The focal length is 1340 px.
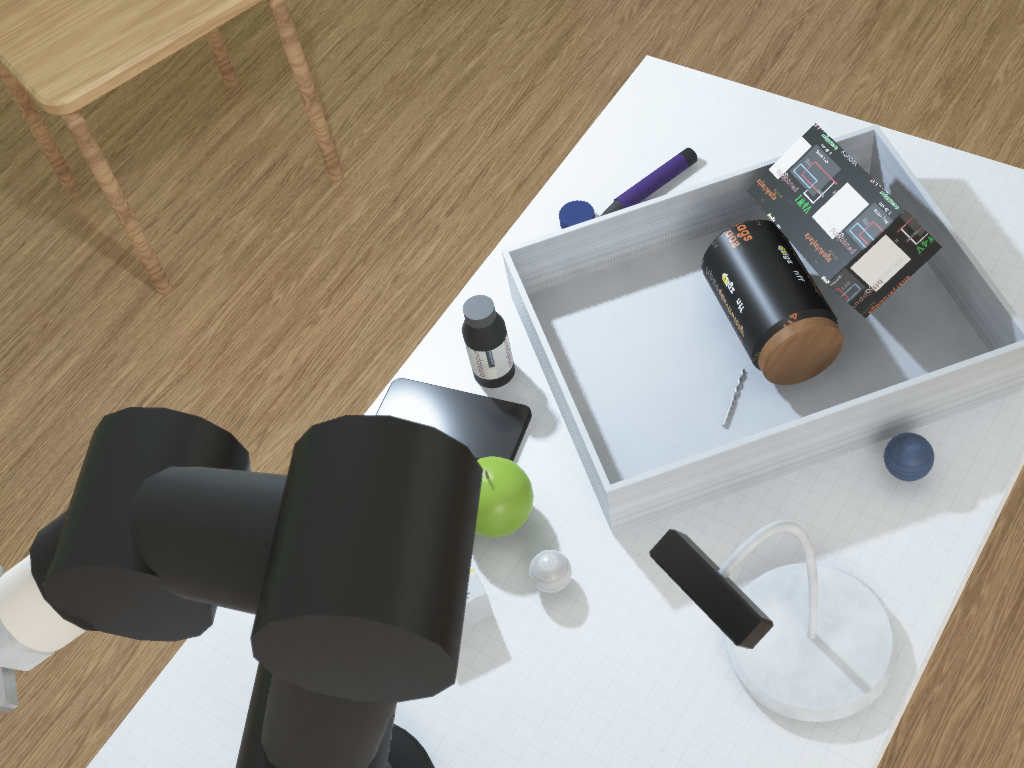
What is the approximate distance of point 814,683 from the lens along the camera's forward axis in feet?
3.519

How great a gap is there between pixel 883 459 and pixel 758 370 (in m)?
0.147

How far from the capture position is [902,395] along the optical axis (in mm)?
1166

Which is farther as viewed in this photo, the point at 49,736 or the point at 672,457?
the point at 49,736

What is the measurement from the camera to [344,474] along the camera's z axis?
68.3cm

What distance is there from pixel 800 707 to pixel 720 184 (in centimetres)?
53.0

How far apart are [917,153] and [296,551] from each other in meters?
0.976

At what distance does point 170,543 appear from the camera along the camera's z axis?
0.780m

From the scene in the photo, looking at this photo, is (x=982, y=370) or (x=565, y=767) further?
(x=982, y=370)

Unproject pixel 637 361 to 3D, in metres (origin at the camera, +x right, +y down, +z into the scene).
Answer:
(0.122, -0.022, 1.302)

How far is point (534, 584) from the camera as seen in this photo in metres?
1.158

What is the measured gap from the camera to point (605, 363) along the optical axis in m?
1.306

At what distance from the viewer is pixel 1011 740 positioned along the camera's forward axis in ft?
5.648

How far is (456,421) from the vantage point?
1283mm

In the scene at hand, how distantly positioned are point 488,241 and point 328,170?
1.150ft

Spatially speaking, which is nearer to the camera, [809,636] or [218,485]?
[218,485]

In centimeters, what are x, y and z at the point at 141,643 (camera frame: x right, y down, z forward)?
(-54.7, 38.3, 197.8)

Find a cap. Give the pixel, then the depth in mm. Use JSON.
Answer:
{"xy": [575, 213], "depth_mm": 1411}

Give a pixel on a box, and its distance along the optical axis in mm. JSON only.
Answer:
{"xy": [843, 221], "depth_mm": 1209}
